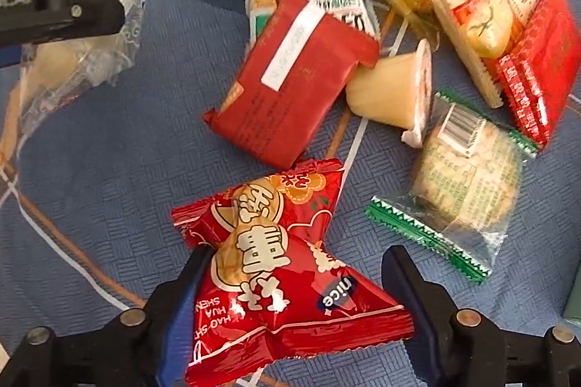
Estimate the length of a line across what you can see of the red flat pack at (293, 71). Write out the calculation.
Physical size ~ 7.0 cm
Edge pixels: (245, 150), (330, 13)
Apparent size = sqrt((330 - 245)**2 + (150 - 13)**2) = 161 px
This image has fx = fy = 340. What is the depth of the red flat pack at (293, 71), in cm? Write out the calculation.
Distance from the camera = focal length * physical size / apparent size = 340 * 7.0 / 161 = 14.8 cm
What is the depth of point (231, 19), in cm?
19.4
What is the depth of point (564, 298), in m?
0.131
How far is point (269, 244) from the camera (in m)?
0.094
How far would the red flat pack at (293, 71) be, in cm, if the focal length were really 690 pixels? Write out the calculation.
Distance from the camera = focal length * physical size / apparent size = 690 * 7.0 / 161 = 30.0 cm
